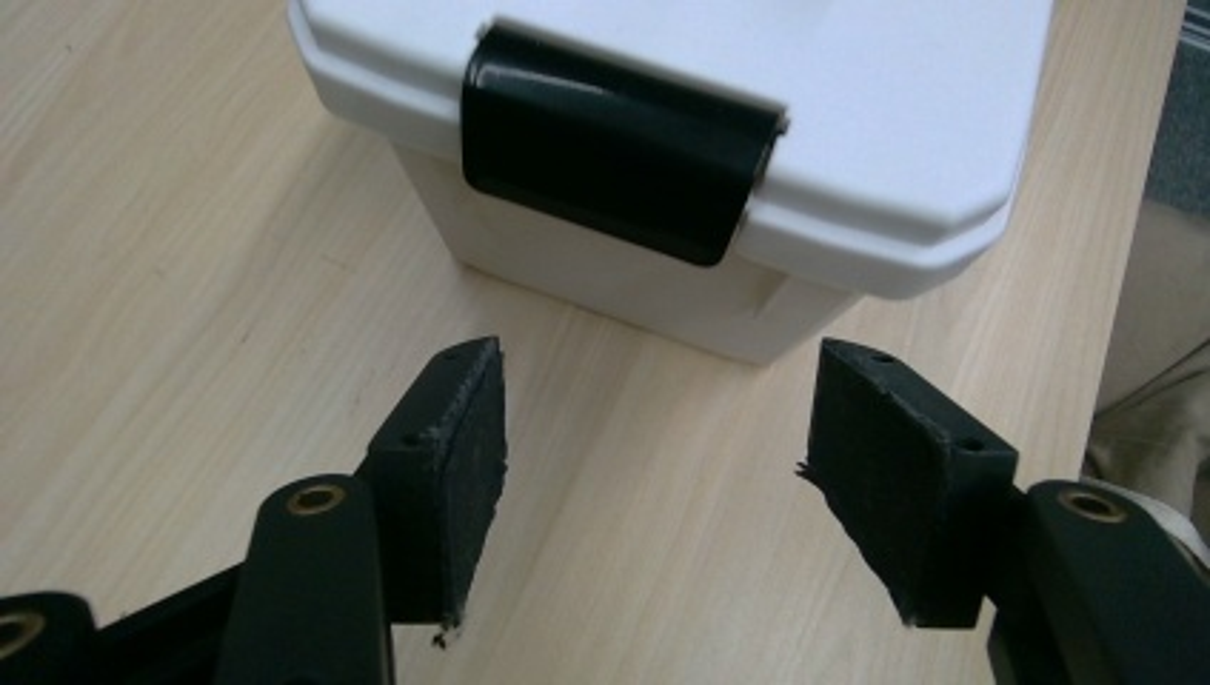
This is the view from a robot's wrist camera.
To increase the gap between the white lid and the black latch by moving only the white lid, do I sweep it left or right in the image?

right

Which side of the black latch is the inner side, facing the white lid, in the image, left or right?

right

